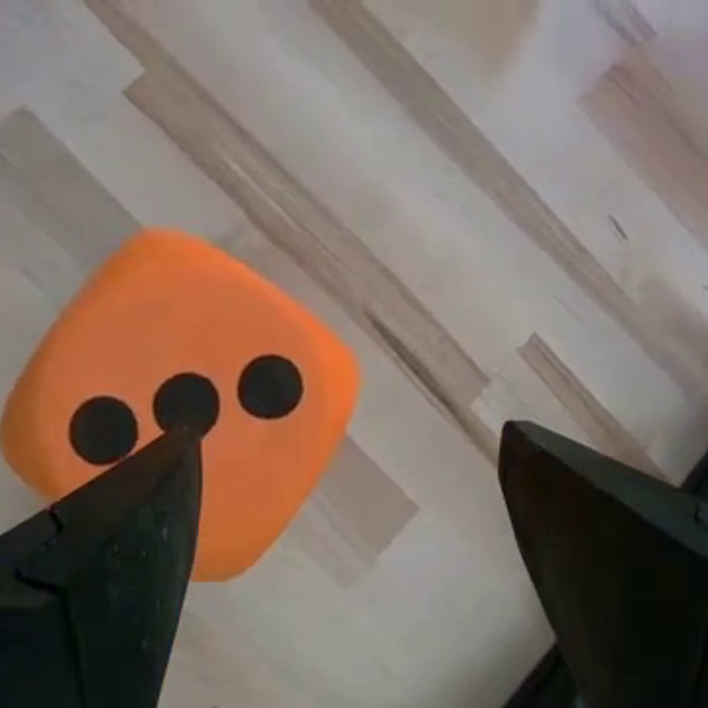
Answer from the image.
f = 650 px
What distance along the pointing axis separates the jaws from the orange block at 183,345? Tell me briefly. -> Close to 2.3 inches.
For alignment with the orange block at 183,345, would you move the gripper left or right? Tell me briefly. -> Going by the photo, left.
